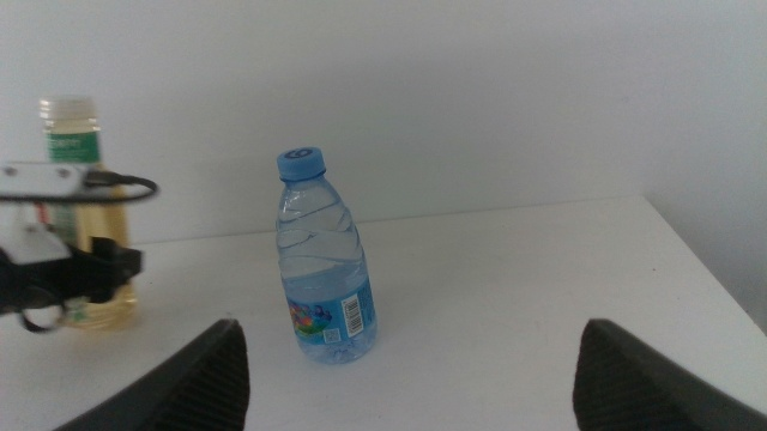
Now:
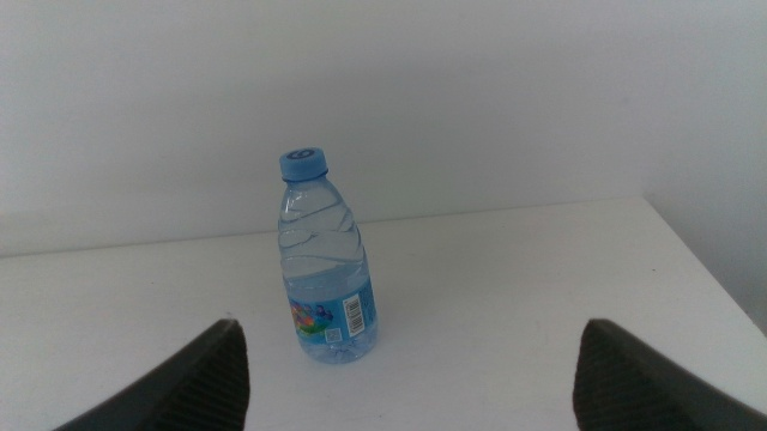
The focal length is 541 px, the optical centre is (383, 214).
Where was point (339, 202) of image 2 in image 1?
[337, 202]
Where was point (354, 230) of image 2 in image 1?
[352, 230]
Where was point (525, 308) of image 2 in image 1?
[525, 308]
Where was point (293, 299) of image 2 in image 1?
[291, 300]
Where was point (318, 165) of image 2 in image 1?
[315, 165]
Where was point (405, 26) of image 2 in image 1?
[404, 25]
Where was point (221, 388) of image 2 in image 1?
on the gripper
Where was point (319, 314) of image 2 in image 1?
[317, 314]
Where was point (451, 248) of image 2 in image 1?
[450, 247]
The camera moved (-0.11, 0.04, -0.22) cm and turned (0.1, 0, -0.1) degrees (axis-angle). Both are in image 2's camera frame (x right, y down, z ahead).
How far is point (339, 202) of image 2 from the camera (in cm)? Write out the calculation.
In image 1: (337, 202)
Lens distortion: small
Without the rotation = (337, 202) rotated by (-0.1, 0, 0.1) degrees = (337, 203)
Disparity in x = 337 - 339 = -2 px, too small to triangulate
Depth ≈ 38.7 cm
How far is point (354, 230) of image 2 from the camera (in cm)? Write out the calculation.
In image 1: (352, 230)
Lens distortion: small
Without the rotation = (352, 230) rotated by (-0.1, 0, 0.1) degrees = (352, 231)
Disparity in x = 352 - 354 = -2 px, too small to triangulate
Depth ≈ 40.0 cm
